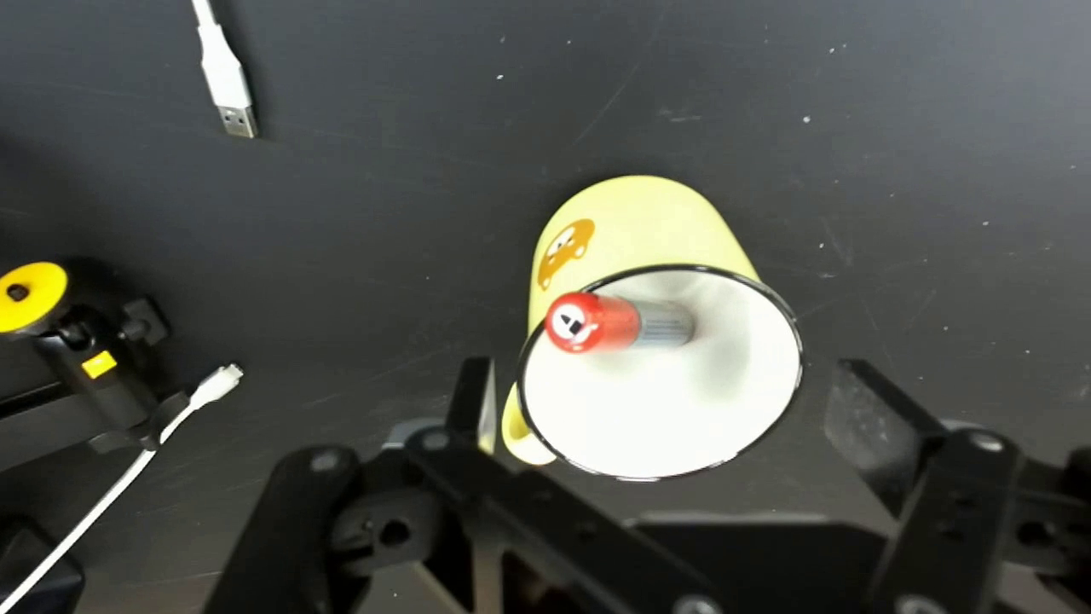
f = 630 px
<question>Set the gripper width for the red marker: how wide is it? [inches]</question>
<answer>0.6 inches</answer>
